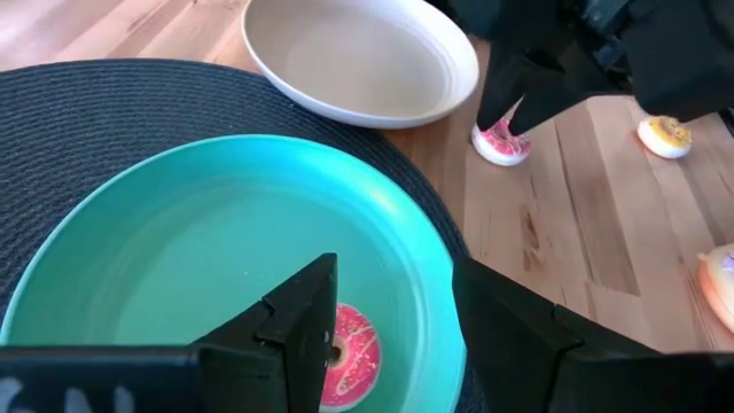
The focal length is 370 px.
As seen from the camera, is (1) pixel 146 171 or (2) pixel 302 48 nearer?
(1) pixel 146 171

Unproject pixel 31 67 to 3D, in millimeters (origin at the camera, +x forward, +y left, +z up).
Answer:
(253, 233, 98)

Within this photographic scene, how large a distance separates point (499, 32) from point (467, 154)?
0.466 feet

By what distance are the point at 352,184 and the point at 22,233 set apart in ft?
0.586

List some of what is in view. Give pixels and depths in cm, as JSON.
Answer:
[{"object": "teal plate", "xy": [172, 230], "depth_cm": 20.5}]

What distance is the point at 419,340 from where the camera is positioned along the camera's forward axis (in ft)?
0.639

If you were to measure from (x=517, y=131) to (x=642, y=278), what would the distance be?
14.2 centimetres

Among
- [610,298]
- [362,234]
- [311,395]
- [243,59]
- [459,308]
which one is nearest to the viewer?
[311,395]

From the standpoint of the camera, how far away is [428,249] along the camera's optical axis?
21.6 centimetres

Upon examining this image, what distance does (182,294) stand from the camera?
18.9 cm

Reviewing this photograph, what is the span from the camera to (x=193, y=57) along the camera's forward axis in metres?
0.297

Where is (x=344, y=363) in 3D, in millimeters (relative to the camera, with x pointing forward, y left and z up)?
(172, 12, -71)

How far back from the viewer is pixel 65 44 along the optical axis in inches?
10.82

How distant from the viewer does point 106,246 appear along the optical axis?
18.6cm

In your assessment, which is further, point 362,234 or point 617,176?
point 617,176

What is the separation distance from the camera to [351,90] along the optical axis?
1.023 feet

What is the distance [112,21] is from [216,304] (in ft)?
0.876

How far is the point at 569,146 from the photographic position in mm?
344
